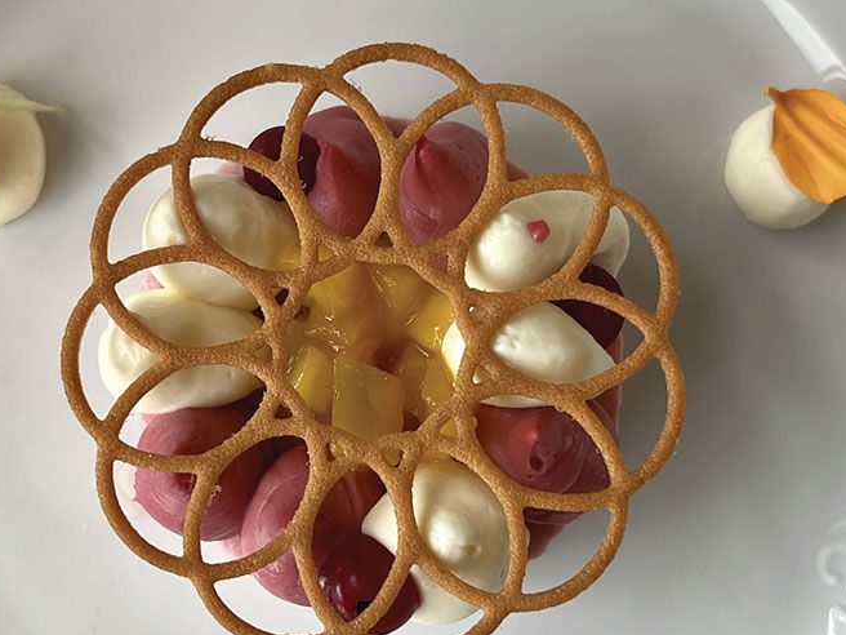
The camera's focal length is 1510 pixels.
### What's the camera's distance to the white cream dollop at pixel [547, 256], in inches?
9.4 inches

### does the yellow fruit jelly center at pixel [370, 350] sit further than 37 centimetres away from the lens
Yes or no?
No

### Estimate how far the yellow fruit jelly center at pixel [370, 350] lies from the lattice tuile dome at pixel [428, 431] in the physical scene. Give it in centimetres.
3.2 centimetres

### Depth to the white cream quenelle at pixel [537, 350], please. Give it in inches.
9.1 inches

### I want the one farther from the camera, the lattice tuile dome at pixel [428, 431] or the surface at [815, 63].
The surface at [815, 63]

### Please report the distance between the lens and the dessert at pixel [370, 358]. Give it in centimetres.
25.2 centimetres

